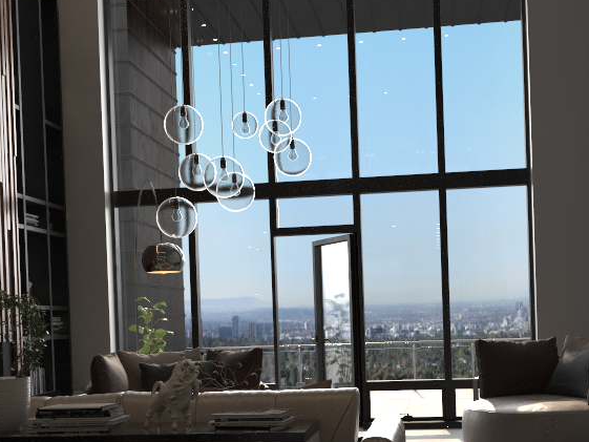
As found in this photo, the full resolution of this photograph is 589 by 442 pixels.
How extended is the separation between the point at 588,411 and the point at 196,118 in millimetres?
3478

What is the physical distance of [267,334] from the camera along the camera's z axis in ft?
30.9

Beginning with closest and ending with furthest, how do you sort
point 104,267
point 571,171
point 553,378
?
point 553,378 → point 571,171 → point 104,267

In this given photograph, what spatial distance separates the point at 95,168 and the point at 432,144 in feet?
11.3

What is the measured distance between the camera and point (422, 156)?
9.37m

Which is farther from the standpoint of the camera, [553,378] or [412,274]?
[412,274]

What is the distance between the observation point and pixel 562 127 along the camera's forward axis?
8.92 meters

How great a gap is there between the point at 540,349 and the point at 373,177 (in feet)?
8.35

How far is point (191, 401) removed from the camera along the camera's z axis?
12.0 ft

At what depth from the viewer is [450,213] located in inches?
365

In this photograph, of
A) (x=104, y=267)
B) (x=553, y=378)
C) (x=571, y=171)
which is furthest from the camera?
(x=104, y=267)

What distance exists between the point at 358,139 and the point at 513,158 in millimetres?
1556

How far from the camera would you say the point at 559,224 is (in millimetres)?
8832

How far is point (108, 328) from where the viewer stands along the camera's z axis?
9409 millimetres

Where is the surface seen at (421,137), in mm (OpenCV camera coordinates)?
(1277, -830, 9393)

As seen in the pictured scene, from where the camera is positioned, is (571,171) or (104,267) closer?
(571,171)

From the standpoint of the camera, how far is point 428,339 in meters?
9.16

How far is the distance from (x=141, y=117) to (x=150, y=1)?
120 centimetres

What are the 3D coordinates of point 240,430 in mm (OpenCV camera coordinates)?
(-193, 751, 3234)

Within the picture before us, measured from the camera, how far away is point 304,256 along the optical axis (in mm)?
27258

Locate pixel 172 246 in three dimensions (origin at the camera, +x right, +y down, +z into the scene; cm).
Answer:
(-90, 19, 681)

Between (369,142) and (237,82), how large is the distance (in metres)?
1.50

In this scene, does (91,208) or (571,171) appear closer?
(571,171)
